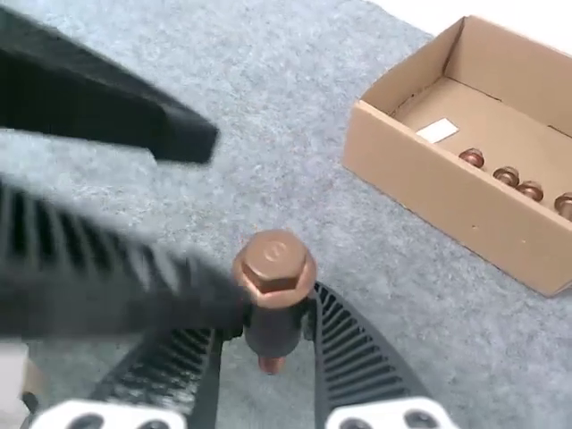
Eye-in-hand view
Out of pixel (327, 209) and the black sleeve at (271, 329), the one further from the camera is pixel (327, 209).
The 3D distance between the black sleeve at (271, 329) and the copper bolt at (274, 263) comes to 2.2 centimetres.
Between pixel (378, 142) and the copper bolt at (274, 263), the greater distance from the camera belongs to pixel (378, 142).
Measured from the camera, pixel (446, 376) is 25.4 centimetres away.
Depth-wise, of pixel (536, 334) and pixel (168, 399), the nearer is pixel (168, 399).
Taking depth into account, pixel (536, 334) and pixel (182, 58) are 39.8 centimetres apart.
